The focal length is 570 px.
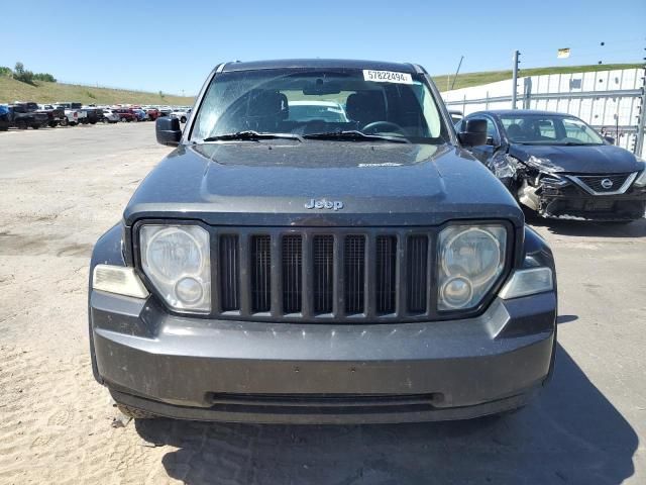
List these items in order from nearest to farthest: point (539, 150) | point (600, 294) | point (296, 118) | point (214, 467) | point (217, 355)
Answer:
point (217, 355) → point (214, 467) → point (296, 118) → point (600, 294) → point (539, 150)

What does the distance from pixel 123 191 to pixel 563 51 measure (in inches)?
682

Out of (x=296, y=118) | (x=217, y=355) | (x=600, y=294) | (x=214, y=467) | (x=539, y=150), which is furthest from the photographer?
(x=539, y=150)

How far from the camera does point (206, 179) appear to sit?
2.49m

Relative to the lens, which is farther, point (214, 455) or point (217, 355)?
point (214, 455)

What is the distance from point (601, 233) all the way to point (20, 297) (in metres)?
7.11

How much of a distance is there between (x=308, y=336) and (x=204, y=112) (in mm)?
2099

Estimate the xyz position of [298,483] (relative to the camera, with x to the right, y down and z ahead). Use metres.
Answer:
(-0.11, 1.06, 2.48)

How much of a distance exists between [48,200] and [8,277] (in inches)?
184

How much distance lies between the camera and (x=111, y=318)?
2.22m

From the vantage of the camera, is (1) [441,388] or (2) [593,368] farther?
(2) [593,368]

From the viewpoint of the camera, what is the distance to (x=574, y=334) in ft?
13.8

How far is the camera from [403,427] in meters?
2.92

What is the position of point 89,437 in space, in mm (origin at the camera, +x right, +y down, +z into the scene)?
(-1159, 964, 2811)

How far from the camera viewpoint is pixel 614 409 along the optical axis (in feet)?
10.3

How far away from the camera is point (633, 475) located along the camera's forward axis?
8.38 ft

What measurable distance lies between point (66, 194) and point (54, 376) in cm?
767

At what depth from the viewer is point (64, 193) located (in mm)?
10367

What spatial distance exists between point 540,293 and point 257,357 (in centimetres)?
117

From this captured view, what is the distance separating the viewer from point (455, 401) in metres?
2.17

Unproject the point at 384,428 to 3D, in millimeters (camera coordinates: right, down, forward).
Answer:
(315, 960, 2922)

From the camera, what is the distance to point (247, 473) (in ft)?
8.36
